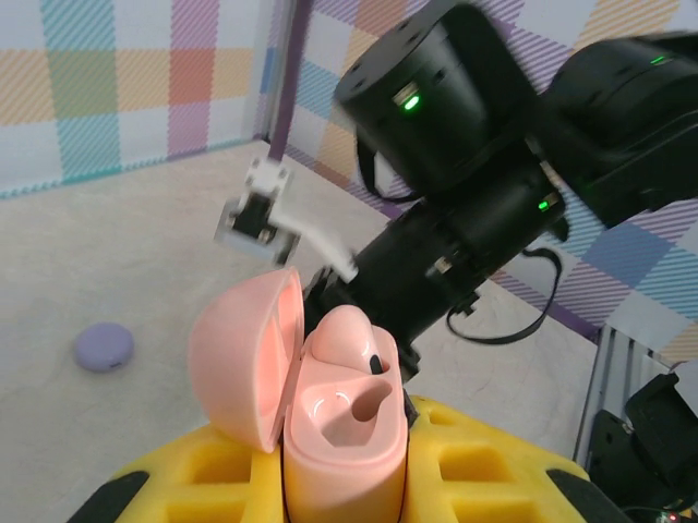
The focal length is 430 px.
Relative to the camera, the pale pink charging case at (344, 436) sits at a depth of 7 centimeters.
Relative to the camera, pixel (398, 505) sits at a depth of 7 centimeters.
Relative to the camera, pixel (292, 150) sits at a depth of 94 centimeters.
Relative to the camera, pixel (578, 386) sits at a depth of 56 centimeters.
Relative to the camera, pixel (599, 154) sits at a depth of 17 centimeters.
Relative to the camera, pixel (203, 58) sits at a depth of 70 centimeters.
